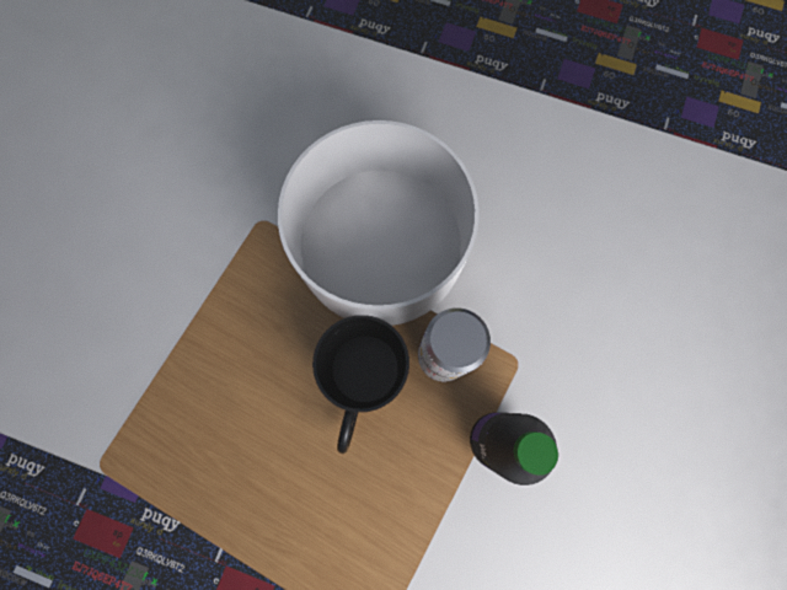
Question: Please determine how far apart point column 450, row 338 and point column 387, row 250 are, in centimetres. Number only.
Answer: 18.1

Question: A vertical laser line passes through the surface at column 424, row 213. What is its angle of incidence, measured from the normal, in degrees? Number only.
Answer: 0

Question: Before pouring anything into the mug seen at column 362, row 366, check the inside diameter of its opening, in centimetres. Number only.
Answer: 8.3

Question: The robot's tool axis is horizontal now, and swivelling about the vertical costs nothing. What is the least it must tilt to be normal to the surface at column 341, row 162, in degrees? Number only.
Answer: 1

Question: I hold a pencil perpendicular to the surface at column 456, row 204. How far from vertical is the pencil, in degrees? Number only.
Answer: 89

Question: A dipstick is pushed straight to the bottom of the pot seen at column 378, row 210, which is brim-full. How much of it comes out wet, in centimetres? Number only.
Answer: 9.4

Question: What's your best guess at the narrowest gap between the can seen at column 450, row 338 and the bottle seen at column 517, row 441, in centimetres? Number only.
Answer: 4.7

